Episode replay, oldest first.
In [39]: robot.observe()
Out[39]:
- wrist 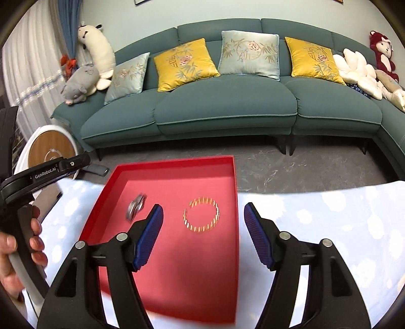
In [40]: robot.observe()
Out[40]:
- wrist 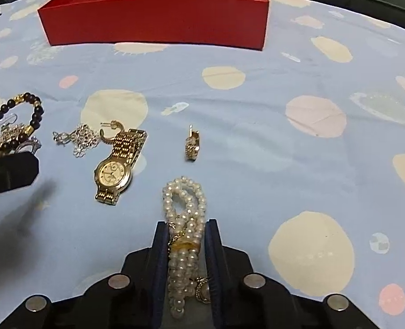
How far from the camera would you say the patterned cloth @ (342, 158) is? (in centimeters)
That's 16.5cm.
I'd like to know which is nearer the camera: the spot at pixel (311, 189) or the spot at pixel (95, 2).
The spot at pixel (311, 189), it seems.
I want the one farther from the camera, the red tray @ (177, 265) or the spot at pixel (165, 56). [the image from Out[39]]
The spot at pixel (165, 56) lies farther out.
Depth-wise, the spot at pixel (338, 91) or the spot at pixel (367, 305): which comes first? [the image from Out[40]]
That would be the spot at pixel (367, 305).
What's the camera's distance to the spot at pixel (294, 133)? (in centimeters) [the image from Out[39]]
I'd say 70.6cm.
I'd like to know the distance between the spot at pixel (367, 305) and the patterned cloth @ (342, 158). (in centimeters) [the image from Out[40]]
9.4cm or so.
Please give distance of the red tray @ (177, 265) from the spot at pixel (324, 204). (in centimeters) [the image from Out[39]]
About 24.9cm, straight-line.
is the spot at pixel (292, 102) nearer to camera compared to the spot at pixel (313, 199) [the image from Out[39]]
No.
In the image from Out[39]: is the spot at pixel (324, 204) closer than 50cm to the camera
Yes.
